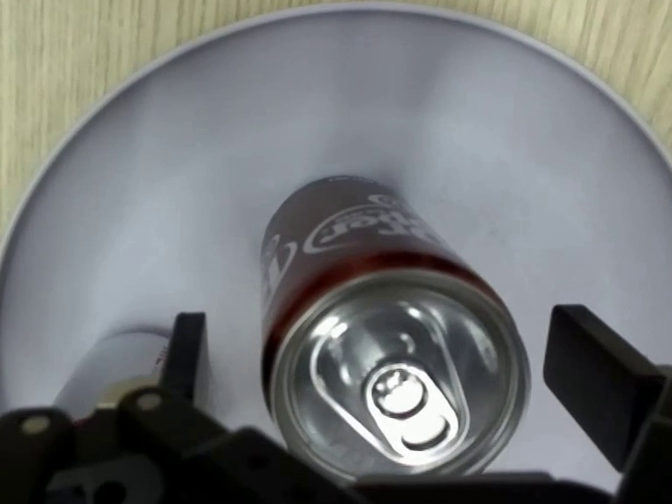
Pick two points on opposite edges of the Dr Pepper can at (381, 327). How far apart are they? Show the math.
Real size ≈ 5.4 cm
Edges: (262, 328), (515, 326)
Apparent size = √((515 − 262)² + (328 − 326)²) = 253 px
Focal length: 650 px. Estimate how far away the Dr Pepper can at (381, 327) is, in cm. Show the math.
Distance from the camera = focal length × real size ÷ apparent size = 650 × 5.4 ÷ 253 = 13.9 cm
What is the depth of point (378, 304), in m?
0.137
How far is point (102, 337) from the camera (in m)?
0.246
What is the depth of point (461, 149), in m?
0.224
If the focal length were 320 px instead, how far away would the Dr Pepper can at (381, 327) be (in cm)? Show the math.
Distance from the camera = focal length × real size ÷ apparent size = 320 × 5.4 ÷ 253 = 6.8 cm
